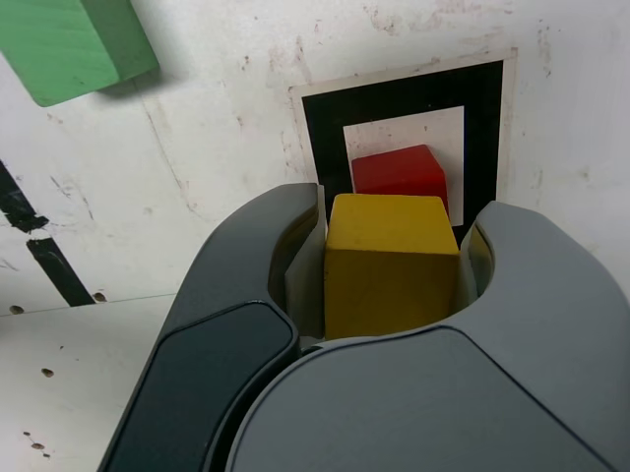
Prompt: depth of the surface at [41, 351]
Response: about 29.4 centimeters

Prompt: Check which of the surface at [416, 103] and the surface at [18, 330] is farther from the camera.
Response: the surface at [18, 330]

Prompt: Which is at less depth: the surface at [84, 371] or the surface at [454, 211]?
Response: the surface at [454, 211]

